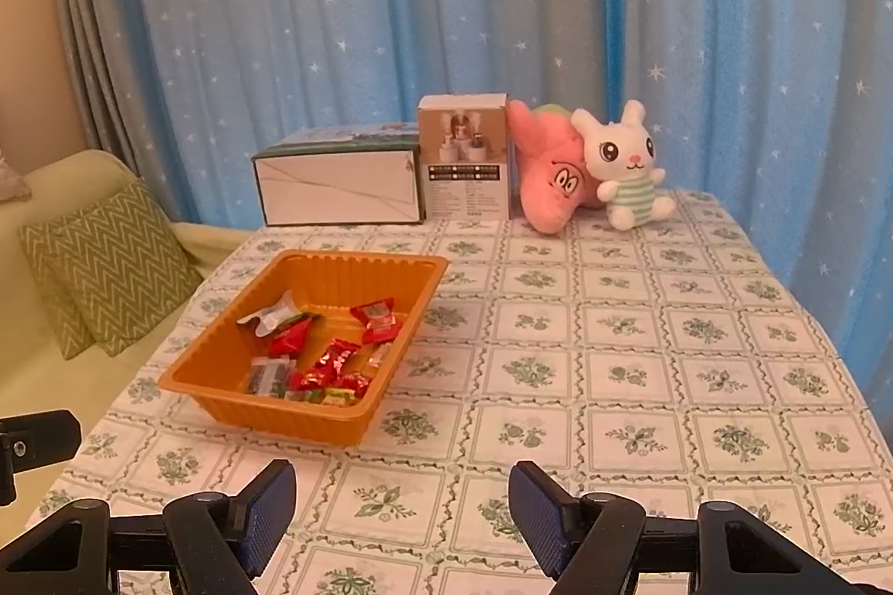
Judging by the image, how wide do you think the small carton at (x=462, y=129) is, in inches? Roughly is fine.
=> 5
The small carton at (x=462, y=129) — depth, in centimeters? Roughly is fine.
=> 77
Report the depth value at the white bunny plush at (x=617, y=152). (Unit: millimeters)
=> 716
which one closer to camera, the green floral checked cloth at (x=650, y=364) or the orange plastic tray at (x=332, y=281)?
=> green floral checked cloth
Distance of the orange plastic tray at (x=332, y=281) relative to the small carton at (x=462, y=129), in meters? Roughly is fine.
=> 0.32
